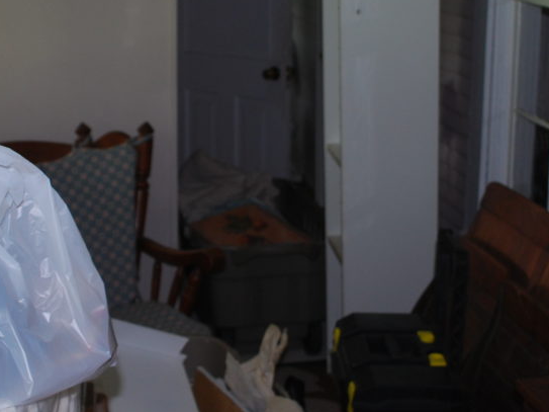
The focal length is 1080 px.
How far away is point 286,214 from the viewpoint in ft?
16.3

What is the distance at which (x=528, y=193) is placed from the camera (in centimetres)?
320

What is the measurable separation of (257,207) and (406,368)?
1.94 meters

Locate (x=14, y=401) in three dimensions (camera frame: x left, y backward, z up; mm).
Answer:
(289, -1202, -217)

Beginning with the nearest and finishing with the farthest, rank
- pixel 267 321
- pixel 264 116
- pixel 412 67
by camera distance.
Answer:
pixel 412 67 → pixel 267 321 → pixel 264 116

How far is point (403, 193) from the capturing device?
3.39 m

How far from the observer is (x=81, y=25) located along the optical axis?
4076mm

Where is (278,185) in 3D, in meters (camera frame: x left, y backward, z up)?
(-0.02, -5.19, 0.10)

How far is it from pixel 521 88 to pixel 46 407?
89.1 inches

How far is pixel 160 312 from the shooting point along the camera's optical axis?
3.43m

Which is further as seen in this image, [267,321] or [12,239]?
[267,321]

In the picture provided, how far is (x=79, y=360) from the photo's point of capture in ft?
4.25

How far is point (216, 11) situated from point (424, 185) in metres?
2.18

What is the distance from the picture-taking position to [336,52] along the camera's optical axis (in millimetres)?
3438

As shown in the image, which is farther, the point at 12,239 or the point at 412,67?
the point at 412,67

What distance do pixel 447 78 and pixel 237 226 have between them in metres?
1.02

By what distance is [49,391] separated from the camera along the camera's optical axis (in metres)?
1.24

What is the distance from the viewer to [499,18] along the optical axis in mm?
3252

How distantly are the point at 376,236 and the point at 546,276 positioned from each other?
37.8 inches

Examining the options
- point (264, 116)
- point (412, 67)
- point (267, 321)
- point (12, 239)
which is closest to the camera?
point (12, 239)

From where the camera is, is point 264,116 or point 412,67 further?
point 264,116

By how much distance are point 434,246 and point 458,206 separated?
393 mm

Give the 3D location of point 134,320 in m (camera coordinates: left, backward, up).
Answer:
(0.43, -3.34, -0.35)
